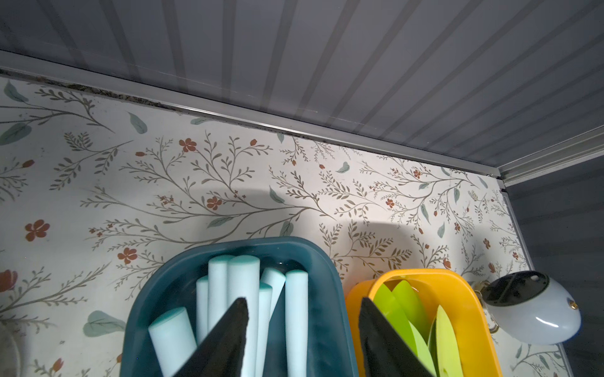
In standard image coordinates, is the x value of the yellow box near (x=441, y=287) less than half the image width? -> no
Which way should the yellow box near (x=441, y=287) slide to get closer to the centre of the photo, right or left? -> left
